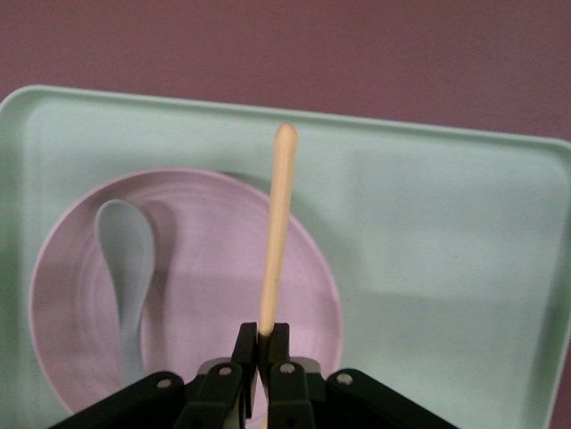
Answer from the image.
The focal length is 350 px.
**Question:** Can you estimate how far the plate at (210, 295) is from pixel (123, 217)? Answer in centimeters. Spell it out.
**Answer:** Seven centimetres

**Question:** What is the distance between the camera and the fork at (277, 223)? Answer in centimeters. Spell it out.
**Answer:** Thirteen centimetres

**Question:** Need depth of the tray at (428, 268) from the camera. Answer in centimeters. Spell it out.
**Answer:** Twenty-two centimetres

